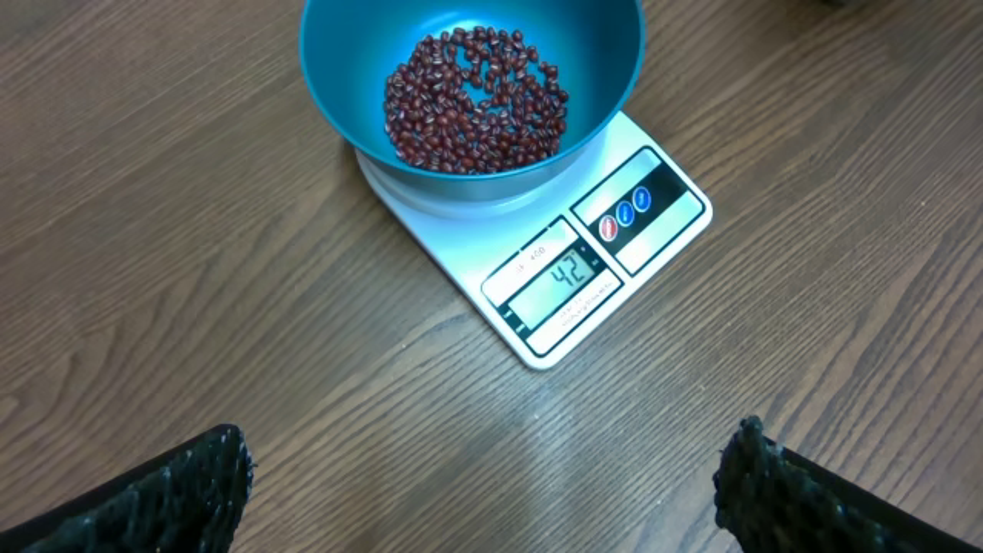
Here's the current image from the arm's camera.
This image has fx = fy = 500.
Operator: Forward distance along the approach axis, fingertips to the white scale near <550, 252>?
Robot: 0.20m more.
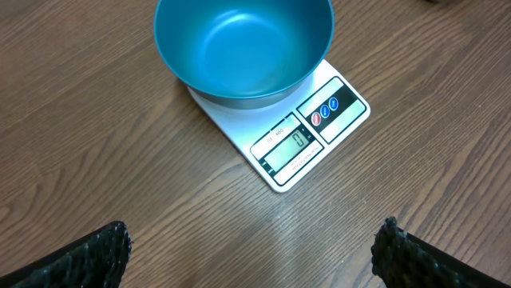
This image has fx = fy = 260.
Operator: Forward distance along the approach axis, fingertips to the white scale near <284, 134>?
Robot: 0.20m more.
